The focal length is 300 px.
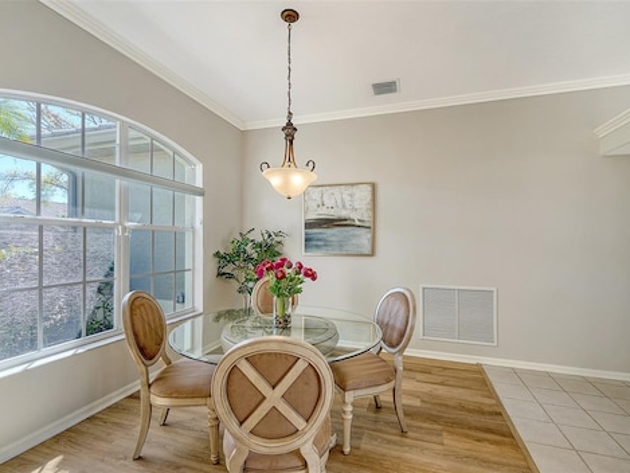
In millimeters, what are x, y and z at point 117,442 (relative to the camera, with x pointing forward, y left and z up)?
(2071, 1298, -1366)

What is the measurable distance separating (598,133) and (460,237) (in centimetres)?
161

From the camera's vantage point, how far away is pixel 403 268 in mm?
3587

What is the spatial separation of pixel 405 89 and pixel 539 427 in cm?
322

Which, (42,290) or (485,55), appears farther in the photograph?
(485,55)

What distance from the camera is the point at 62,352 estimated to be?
7.46ft

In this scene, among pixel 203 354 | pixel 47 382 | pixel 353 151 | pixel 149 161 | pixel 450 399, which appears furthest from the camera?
pixel 353 151

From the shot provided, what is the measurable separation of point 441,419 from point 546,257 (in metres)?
2.05

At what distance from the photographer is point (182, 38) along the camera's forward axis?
97.8 inches

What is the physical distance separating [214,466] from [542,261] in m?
3.42

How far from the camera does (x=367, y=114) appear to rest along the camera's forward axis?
12.2 feet

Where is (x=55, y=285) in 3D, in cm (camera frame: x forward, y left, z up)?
(225, 184, -35)

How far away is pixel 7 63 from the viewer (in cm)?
192

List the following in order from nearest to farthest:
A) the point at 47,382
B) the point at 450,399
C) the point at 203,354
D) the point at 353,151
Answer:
the point at 203,354 → the point at 47,382 → the point at 450,399 → the point at 353,151

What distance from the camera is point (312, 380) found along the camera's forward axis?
3.90 feet

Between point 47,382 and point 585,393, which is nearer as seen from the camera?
point 47,382

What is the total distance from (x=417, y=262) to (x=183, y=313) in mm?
2700

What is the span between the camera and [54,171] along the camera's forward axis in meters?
2.25

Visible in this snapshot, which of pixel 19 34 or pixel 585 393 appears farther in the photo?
pixel 585 393

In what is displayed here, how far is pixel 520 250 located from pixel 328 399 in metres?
2.96

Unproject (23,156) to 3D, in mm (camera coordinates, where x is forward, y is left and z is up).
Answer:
(1955, 1790, 493)

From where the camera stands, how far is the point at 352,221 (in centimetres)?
378

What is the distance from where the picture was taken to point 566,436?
2.04 meters
